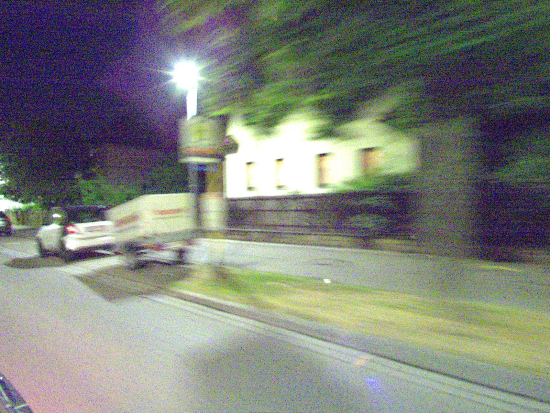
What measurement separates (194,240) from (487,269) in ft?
19.9

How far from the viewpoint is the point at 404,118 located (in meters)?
6.10

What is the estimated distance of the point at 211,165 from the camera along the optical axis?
745cm

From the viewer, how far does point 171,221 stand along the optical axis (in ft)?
25.3

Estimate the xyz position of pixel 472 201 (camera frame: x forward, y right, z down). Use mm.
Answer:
(7612, 4313, -104)

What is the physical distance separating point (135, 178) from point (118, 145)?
3341mm

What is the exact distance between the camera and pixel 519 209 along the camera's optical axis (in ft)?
23.1

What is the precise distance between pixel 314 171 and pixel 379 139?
2.91 metres

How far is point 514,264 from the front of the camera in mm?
6709

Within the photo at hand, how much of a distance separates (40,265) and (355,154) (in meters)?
10.5

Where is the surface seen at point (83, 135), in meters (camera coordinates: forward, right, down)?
(27.14, -15.43, -5.52)

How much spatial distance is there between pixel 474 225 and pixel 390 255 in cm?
186

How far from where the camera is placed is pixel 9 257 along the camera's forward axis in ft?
34.8

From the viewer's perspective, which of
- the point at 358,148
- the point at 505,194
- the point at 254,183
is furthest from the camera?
the point at 254,183

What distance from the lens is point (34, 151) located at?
24760 mm

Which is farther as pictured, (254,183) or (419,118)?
(254,183)

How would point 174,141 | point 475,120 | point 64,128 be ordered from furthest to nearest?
point 174,141, point 64,128, point 475,120

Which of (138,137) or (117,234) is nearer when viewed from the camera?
(117,234)

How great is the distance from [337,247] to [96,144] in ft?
88.5

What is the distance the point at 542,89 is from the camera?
159 inches

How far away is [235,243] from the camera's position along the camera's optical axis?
1150 cm

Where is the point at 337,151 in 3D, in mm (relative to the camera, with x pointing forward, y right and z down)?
(13155, 2385, -2052)

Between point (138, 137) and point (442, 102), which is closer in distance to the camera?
point (442, 102)
